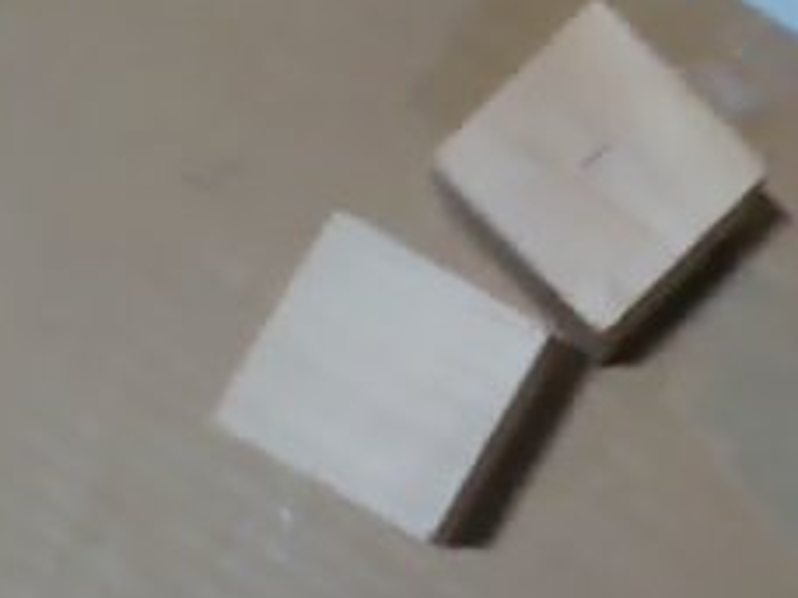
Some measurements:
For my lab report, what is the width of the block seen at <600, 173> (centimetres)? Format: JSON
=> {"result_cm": 5.2}
